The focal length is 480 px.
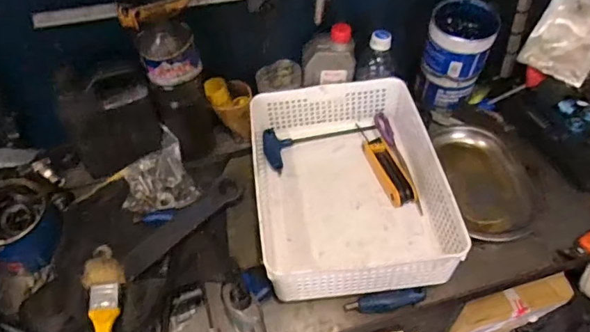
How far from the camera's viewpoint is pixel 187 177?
75.6cm

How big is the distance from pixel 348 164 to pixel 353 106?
0.101 meters

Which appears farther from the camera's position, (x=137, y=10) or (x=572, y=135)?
(x=572, y=135)

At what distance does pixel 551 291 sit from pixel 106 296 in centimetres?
91.3

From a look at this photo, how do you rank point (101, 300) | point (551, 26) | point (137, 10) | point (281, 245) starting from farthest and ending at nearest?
point (551, 26)
point (281, 245)
point (101, 300)
point (137, 10)

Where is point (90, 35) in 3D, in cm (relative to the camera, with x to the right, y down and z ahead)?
(-27.4, -17.5, 63.8)

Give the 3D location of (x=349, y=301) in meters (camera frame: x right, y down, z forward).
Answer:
(0.071, 0.176, 0.621)

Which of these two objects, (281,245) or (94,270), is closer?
(94,270)

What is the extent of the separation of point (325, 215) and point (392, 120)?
0.208 meters

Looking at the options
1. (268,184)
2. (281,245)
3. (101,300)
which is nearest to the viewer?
(101,300)

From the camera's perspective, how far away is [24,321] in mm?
593

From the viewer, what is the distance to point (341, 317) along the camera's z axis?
2.039 feet

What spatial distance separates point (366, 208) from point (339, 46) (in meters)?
0.246

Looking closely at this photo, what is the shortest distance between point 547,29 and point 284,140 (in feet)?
1.595

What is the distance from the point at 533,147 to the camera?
0.801 metres

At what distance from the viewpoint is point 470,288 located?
2.275 feet

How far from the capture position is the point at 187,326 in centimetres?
61.1

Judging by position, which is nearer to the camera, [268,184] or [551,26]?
[268,184]

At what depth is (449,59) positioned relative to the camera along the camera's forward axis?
0.754m

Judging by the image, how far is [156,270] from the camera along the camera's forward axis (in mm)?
641

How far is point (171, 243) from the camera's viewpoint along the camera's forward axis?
691mm

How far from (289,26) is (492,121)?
0.392 metres

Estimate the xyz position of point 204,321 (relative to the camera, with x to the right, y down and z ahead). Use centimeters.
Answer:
(-11.7, 20.1, 61.7)
